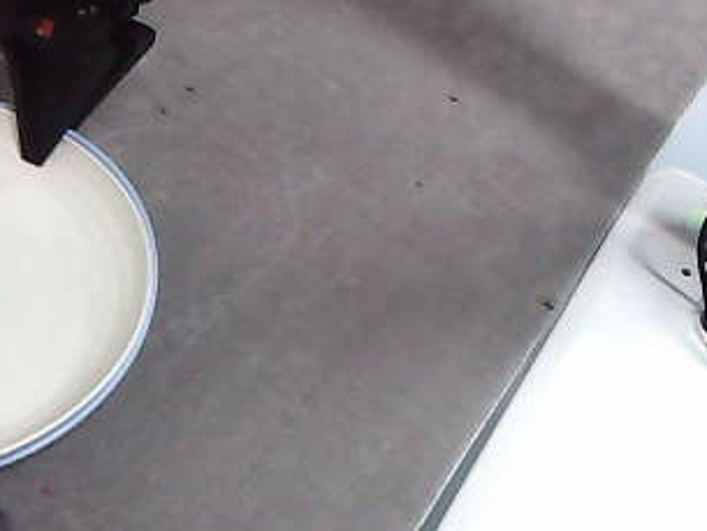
[request] how far the desk at (341, 19) from pixel (615, 488)
(Unit: mm)
[reply] about 355 mm
[request] How far away does the desk at (341, 19) sit from the point where this was shot? (Unit: mm)
[reply] about 698 mm
[request] Measure the straight-line distance from pixel (198, 330) to pixel (151, 15). (Unit: mm)
[reply] about 235 mm
[request] Camera-to-pixel (587, 42) range? (Unit: mm)
[reply] about 729 mm
